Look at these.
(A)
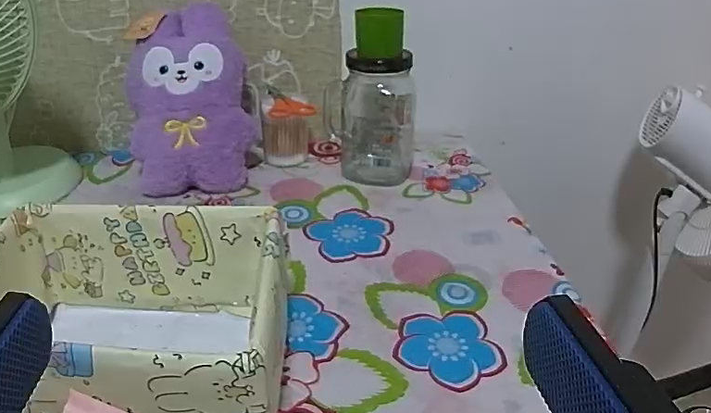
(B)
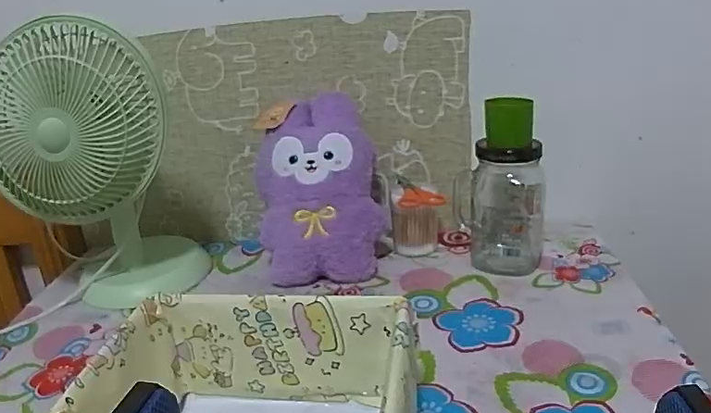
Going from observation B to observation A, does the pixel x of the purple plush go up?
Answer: no
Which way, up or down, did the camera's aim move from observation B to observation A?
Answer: down
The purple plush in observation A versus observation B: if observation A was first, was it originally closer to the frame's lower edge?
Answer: no
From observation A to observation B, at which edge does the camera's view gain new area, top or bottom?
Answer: top
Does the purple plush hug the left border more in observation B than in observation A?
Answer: no
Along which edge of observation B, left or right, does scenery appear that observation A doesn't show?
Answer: left
